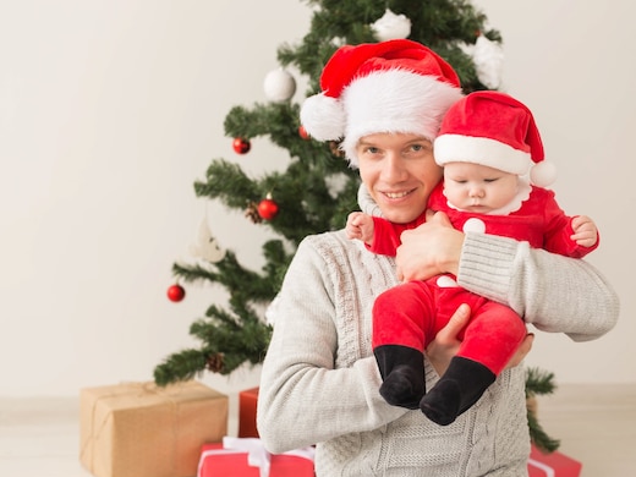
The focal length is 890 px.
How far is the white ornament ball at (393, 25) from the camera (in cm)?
227.5
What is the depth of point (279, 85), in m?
2.496
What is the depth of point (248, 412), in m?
2.760
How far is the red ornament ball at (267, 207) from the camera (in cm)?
245.3
